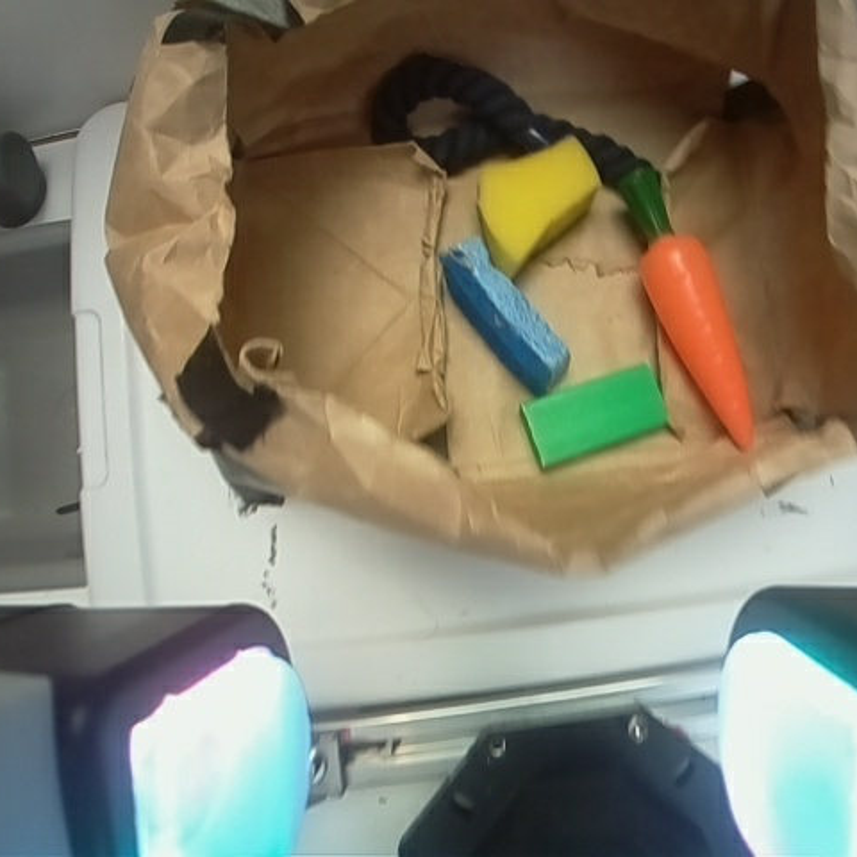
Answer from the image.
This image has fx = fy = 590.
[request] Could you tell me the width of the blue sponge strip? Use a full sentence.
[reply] The span of the blue sponge strip from edge to edge is 0.024 meters.
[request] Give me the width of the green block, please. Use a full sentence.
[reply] To fit around the green block, the fingers should spread 0.030 meters.
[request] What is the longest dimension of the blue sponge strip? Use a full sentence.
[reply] Taking its longest dimension, the blue sponge strip measures about 0.071 meters.
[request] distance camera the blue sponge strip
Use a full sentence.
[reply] From the lens, the blue sponge strip is about 0.246 meters away.
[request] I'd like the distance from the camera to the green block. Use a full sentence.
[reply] In this image, the depth of the green block is roughly 0.257 meters.
